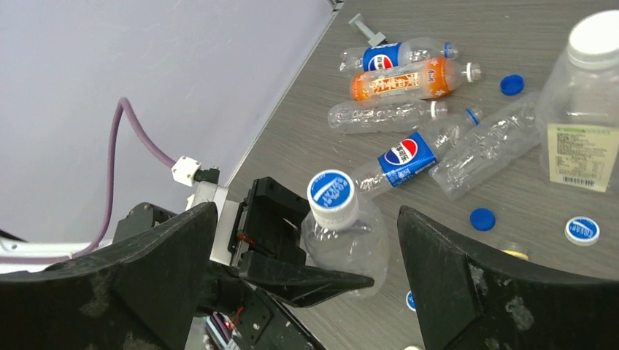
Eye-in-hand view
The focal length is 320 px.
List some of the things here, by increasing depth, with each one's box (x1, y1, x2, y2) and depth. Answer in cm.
white bottle cap: [307, 170, 359, 230]; 18.8 cm
white bottle cap: [567, 10, 619, 69]; 23.0 cm
blue bottle cap: [565, 217, 600, 246]; 35.4 cm
blue bottle cap: [469, 208, 496, 231]; 42.4 cm
blue bottle cap: [500, 74, 524, 96]; 47.7 cm
gray plastic part: [348, 14, 386, 47]; 71.7 cm

